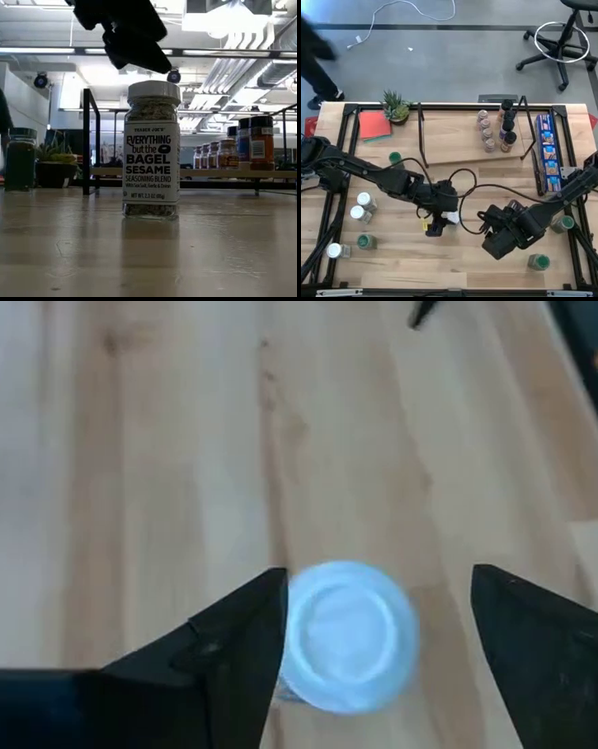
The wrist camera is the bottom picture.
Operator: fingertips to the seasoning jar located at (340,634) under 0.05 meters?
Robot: yep
